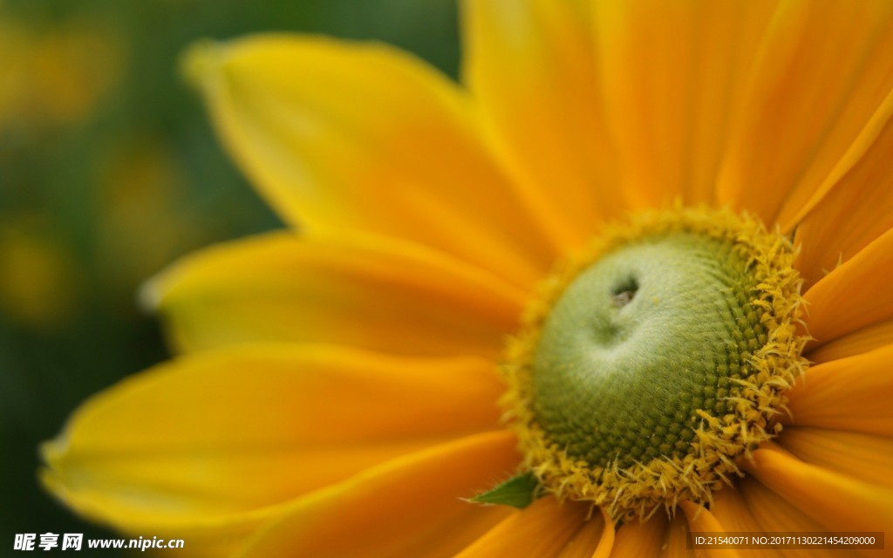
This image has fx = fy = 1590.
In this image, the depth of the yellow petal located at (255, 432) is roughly 13 centimeters.
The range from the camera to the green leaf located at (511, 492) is 12 centimeters.
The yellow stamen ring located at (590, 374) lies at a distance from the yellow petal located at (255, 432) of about 3 centimeters.
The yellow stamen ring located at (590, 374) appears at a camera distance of 12 centimeters.
